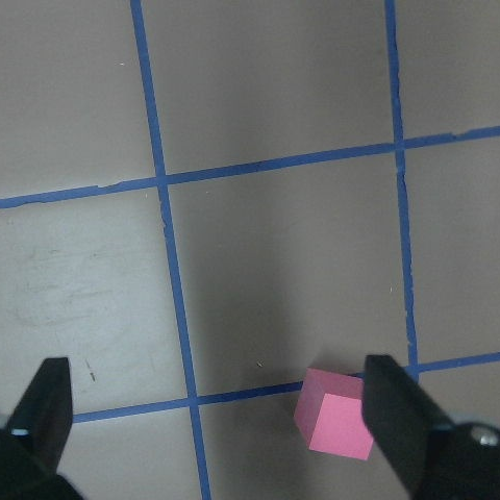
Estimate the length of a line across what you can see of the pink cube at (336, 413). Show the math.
Actual span ≈ 8.0 cm
Opposite edges: (329, 453), (344, 374)
Span in pixels = √((344 − 329)² + (453 − 374)²) = 80 px
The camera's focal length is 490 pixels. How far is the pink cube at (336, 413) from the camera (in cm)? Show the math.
Depth = focal length × actual span / span in pixels = 490 × 8.0 / 80 = 49.0 cm
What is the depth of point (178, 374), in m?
0.514
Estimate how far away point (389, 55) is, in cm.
46.7
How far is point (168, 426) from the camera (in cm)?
52.3
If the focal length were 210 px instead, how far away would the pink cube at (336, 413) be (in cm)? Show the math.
Depth = focal length × actual span / span in pixels = 210 × 8.0 / 80 = 21.0 cm
